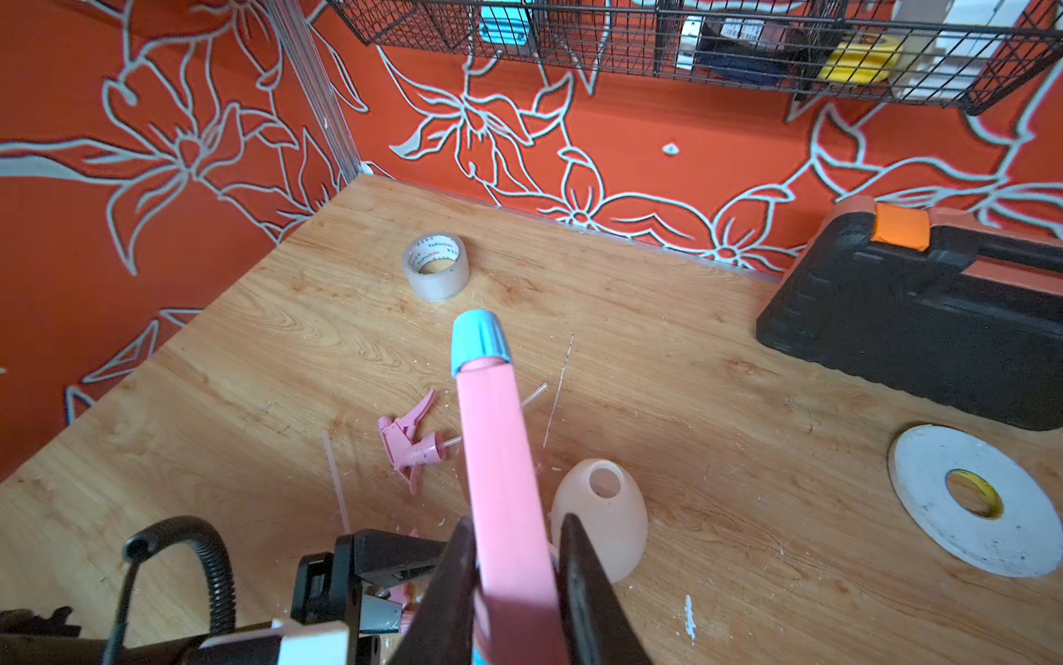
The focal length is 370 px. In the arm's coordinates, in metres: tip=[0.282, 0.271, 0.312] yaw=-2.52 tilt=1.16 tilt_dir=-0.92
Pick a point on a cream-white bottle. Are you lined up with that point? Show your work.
Cream-white bottle: at (602, 512)
Spot straight below the gripper: (522, 536)
Offset right in the picture ≈ 0.041 m
Offset up in the picture ≈ 0.047 m
Picture right, in the arm's axes = (cos(yaw), sin(yaw)) = (cos(-2.52), sin(-2.52)) = (-0.813, -0.582)
Picture up, in the arm's axes = (-sin(yaw), cos(yaw)) = (0.582, -0.813)
Move = offset right × picture right + offset up × picture up = 0.041 × (-0.813, -0.582) + 0.047 × (0.582, -0.813) = (-0.006, -0.062) m
Target = tip + move = (0.282, 0.271) + (-0.006, -0.062) = (0.276, 0.209) m
Length of the move = √((-0.006)² + (-0.062)²) = 0.062 m
Lined up (within 0.02 m)? 0.062 ≥ 0.02, so no
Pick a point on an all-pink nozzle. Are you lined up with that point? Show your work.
All-pink nozzle: at (406, 444)
Spot straight below the gripper: (522, 536)
Offset right in the picture ≈ -0.149 m
Offset up in the picture ≈ 0.145 m
Picture right, in the arm's axes = (cos(yaw), sin(yaw)) = (cos(-2.52), sin(-2.52)) = (-0.813, -0.582)
Picture up, in the arm's axes = (-sin(yaw), cos(yaw)) = (0.582, -0.813)
Move = offset right × picture right + offset up × picture up = -0.149 × (-0.813, -0.582) + 0.145 × (0.582, -0.813) = (0.206, -0.031) m
Target = tip + move = (0.282, 0.271) + (0.206, -0.031) = (0.488, 0.240) m
Length of the move = √(0.206² + (-0.031)²) = 0.208 m
Lined up (within 0.02 m)? 0.208 ≥ 0.02, so no
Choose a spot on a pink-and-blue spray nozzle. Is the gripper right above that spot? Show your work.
Pink-and-blue spray nozzle: at (495, 437)
Spot straight below the gripper: (522, 536)
Offset right in the picture ≈ -0.005 m
Offset up in the picture ≈ 0.016 m
Picture right, in the arm's axes = (cos(yaw), sin(yaw)) = (cos(-2.52), sin(-2.52)) = (-0.813, -0.582)
Picture up, in the arm's axes = (-sin(yaw), cos(yaw)) = (0.582, -0.813)
Move = offset right × picture right + offset up × picture up = -0.005 × (-0.813, -0.582) + 0.016 × (0.582, -0.813) = (0.013, -0.010) m
Target = tip + move = (0.282, 0.271) + (0.013, -0.010) = (0.295, 0.261) m
Length of the move = √(0.013² + (-0.010)²) = 0.016 m
Lined up (within 0.02 m)? 0.016 < 0.02, so yes
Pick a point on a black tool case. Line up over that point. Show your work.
Black tool case: at (920, 323)
Spot straight below the gripper: (522, 536)
Offset right in the picture ≈ 0.347 m
Offset up in the picture ≈ 0.194 m
Picture right, in the arm's axes = (cos(yaw), sin(yaw)) = (cos(-2.52), sin(-2.52)) = (-0.813, -0.582)
Picture up, in the arm's axes = (-sin(yaw), cos(yaw)) = (0.582, -0.813)
Move = offset right × picture right + offset up × picture up = 0.347 × (-0.813, -0.582) + 0.194 × (0.582, -0.813) = (-0.169, -0.360) m
Target = tip + move = (0.282, 0.271) + (-0.169, -0.360) = (0.113, -0.089) m
Length of the move = √((-0.169)² + (-0.360)²) = 0.398 m
Already lined up (within 0.02 m)? 0.398 ≥ 0.02, so no
